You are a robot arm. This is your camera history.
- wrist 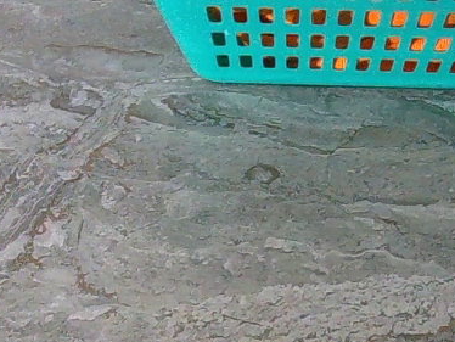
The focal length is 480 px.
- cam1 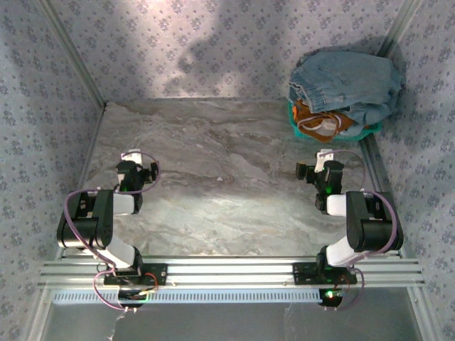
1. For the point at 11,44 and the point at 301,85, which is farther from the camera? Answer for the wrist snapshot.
The point at 11,44 is the farther one.
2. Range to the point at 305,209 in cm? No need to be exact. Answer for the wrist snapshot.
Somewhere near 19 cm.
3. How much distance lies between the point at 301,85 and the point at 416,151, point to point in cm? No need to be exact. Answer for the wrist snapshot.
It's about 7 cm.
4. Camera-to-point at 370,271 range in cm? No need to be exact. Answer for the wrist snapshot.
17 cm from the camera.
